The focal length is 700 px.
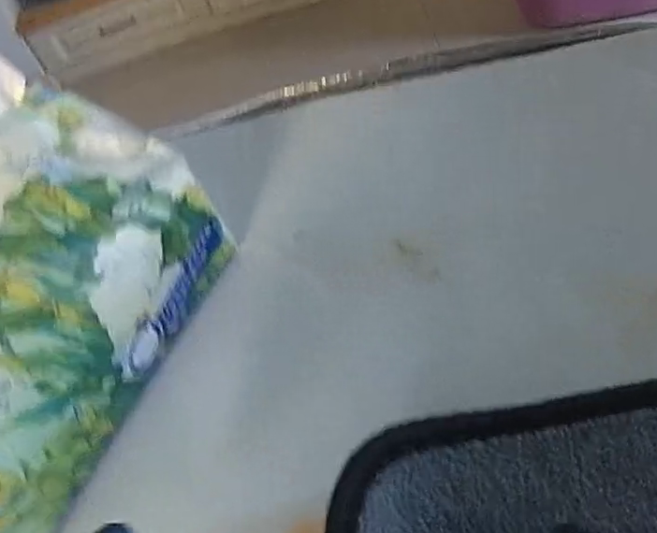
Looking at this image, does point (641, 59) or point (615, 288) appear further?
point (641, 59)

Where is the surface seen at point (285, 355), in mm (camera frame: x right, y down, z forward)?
(-13, 27, 213)

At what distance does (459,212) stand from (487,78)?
0.073 meters

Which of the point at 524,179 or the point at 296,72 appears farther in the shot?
the point at 296,72

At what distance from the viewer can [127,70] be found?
176.8 cm

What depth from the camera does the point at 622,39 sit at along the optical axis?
266 millimetres

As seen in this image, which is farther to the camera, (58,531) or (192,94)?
(192,94)

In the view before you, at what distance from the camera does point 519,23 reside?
1481mm

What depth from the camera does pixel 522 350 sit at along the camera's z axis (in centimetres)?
19.3

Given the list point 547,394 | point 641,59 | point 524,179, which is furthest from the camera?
point 641,59

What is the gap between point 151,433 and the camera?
208 mm

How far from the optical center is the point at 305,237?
24.0 centimetres

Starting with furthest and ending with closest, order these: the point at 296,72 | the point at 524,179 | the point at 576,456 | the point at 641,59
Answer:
the point at 296,72
the point at 641,59
the point at 524,179
the point at 576,456

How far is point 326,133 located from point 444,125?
0.046 meters

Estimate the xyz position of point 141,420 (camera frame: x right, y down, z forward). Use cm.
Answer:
(-5.9, 4.8, 21.1)

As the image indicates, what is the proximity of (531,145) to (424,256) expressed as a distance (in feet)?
0.200

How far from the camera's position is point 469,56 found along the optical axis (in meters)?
0.281

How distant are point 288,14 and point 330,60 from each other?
266 millimetres

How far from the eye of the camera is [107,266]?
0.184m

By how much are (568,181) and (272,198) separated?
105 millimetres

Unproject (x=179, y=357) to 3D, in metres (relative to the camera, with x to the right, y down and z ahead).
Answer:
(-0.049, 0.029, 0.222)

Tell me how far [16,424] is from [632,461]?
0.512 ft

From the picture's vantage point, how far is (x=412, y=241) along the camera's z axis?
0.745 ft
